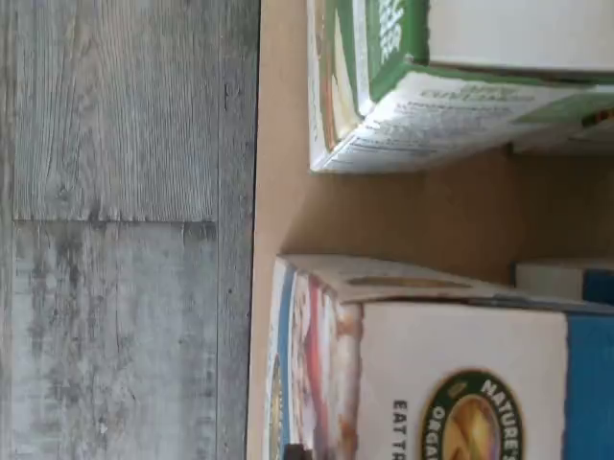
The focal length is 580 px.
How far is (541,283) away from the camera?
0.286 m

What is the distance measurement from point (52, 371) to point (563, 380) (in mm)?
350

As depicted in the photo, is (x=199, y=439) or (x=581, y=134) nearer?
(x=581, y=134)

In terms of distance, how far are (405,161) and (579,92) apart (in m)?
0.127

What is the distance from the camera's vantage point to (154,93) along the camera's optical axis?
0.386 m

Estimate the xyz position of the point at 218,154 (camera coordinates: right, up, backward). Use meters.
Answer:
(-0.065, 0.058, -0.388)

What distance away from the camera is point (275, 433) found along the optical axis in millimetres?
229

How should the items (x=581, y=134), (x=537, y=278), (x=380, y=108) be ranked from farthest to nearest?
(x=537, y=278), (x=581, y=134), (x=380, y=108)

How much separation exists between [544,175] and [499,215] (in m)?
0.033

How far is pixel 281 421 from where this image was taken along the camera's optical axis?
0.709 ft

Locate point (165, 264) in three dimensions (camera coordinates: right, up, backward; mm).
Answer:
(-100, -16, -386)

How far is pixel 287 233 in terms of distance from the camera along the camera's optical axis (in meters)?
0.312

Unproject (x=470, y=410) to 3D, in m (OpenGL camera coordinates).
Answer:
(0.030, -0.033, -0.113)

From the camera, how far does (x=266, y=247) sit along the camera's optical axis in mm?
312

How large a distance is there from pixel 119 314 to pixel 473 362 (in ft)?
1.033

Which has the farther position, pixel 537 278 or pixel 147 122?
pixel 147 122

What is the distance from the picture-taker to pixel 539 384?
0.115 meters

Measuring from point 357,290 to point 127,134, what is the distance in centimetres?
30.2

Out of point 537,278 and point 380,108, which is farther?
point 537,278

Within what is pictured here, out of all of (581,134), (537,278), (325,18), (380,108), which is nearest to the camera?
(380,108)

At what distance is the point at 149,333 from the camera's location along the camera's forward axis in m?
0.385

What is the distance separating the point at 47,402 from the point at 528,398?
1.153 feet

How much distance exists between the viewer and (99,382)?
0.383 meters
